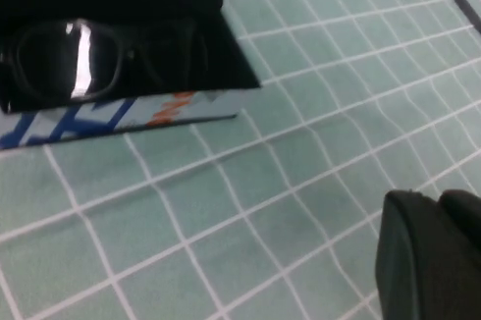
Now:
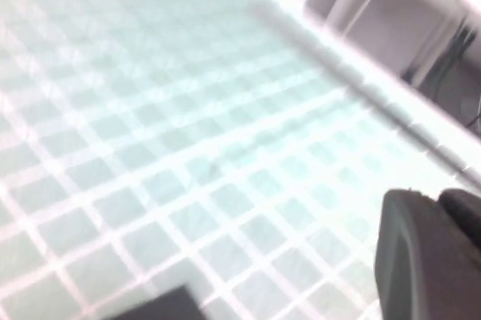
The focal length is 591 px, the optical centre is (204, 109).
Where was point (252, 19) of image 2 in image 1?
out of view
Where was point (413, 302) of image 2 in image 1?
on the gripper
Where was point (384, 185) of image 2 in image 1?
[408, 9]
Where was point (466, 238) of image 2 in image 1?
on the gripper
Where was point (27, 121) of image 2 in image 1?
out of view
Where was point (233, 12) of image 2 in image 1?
out of view
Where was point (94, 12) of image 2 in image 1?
out of view
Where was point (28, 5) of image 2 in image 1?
out of view
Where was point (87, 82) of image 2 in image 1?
out of view
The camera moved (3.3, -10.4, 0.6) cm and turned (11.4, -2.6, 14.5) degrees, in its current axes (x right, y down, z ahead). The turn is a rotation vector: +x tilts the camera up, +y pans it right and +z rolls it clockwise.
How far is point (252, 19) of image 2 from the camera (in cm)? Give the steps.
Same point in image 1: out of view, so can't triangulate
Depth by eye ≈ 73.8 cm
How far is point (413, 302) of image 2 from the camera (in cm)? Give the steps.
Same point in image 1: it moves with the camera, so can't triangulate
Depth by eye ≈ 7.8 cm
